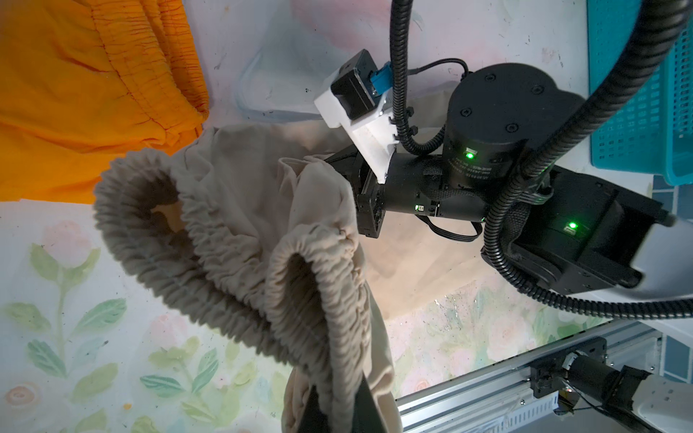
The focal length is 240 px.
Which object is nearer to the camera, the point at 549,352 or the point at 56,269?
the point at 56,269

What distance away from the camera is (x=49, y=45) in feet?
0.644

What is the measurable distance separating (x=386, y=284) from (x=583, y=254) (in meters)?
0.243

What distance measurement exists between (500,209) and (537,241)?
4.0 centimetres

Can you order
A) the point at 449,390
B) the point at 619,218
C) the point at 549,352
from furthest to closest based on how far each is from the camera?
the point at 549,352 → the point at 449,390 → the point at 619,218

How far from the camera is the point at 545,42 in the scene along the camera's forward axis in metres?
0.411

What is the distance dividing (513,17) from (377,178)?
1.312 feet

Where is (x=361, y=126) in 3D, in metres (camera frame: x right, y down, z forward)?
(0.019, -0.080, 0.193)

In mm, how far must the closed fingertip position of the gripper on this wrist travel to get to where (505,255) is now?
154

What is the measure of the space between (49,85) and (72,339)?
23.6 cm

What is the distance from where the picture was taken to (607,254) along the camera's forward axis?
0.482ft

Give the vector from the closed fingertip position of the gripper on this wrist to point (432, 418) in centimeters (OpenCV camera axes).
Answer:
(16.7, 24.9, 33.1)

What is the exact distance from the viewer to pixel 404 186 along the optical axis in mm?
213

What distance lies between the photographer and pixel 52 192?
0.762 ft

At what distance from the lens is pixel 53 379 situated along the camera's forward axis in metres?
0.262

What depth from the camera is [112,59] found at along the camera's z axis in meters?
0.210

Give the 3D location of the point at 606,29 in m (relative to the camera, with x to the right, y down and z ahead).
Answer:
(0.444, -0.318, 0.404)

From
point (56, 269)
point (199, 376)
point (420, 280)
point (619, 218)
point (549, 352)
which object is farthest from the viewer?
point (549, 352)

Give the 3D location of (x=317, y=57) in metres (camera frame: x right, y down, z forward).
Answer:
(-0.025, -0.208, 0.305)

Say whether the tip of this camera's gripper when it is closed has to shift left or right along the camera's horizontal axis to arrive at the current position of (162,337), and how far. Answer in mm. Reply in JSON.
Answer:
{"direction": "left", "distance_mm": 207}

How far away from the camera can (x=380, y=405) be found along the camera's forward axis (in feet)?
0.368

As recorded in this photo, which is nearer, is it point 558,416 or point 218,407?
point 218,407

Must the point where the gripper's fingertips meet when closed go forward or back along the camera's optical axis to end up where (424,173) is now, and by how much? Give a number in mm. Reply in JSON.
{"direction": "forward", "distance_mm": 106}

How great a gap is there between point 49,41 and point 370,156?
27.1 centimetres

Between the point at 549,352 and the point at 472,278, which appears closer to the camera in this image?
the point at 472,278

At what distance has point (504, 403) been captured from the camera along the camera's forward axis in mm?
468

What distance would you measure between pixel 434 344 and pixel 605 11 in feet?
1.919
